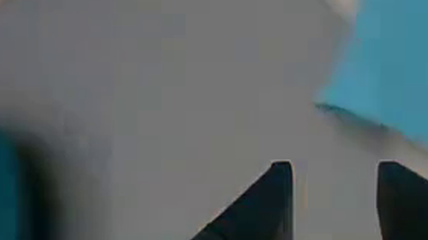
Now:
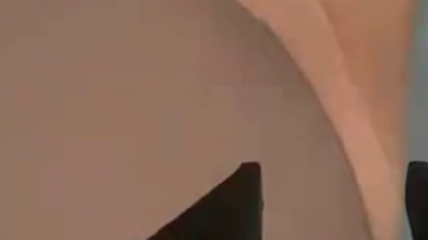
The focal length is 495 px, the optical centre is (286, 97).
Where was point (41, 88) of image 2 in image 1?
[130, 29]
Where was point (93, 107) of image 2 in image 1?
[168, 37]
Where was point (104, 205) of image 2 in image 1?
[179, 108]
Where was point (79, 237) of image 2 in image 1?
[163, 133]
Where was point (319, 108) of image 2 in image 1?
[336, 15]
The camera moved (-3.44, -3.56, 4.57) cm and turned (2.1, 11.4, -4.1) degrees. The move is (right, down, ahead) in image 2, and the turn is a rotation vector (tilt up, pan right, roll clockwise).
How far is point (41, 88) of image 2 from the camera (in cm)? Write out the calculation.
Match in image 1: (130, 29)
Lens distortion: small
Without the rotation = (130, 29) rotated by (-2.1, -11.4, 4.1) degrees = (19, 27)
Shift in y = 27 − 88 = -61 px
Pixels from centre = 27 − 97 = -70 px
Depth = (focal length × move down − pixels from centre × move ahead) ÷ shift = (495 × (-3.56) − (-70) × 4.57) ÷ (-61) = (-1762.2 − (-319.9)) ÷ (-61) = -1442.3 ÷ (-61) = 23.6 cm
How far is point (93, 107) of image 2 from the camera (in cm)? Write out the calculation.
Match in image 1: (168, 37)
Lens distortion: small
Without the rotation = (168, 37) rotated by (-2.1, -11.4, 4.1) degrees = (62, 39)
Shift in y = 39 − 107 = -68 px
Pixels from centre = 39 − 97 = -58 px
Depth = (focal length × move down − pixels from centre × move ahead) ÷ shift = (495 × (-3.56) − (-58) × 4.57) ÷ (-68) = (-1762.2 − (-265.06)) ÷ (-68) = -1497.14 ÷ (-68) = 22.0 cm
